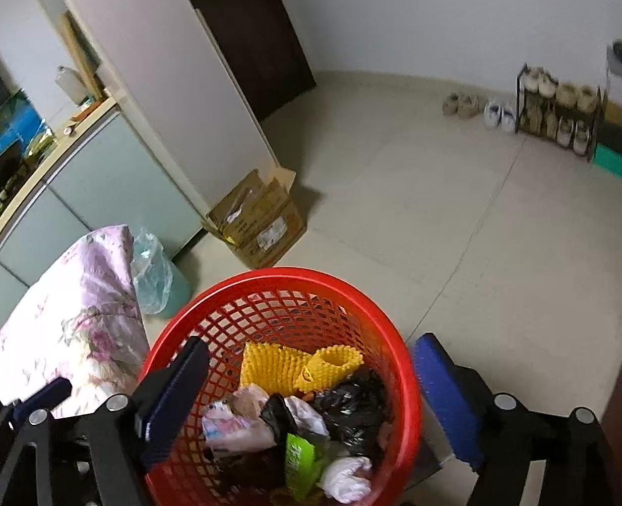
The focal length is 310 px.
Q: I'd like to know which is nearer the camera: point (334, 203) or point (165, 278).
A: Point (165, 278)
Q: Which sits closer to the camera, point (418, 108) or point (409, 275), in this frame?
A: Point (409, 275)
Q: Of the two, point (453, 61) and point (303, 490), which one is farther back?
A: Point (453, 61)
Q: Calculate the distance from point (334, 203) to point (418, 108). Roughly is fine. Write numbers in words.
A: Eight hundred nine millimetres
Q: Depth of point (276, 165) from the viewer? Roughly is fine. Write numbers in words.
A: One thousand one hundred seventy-six millimetres
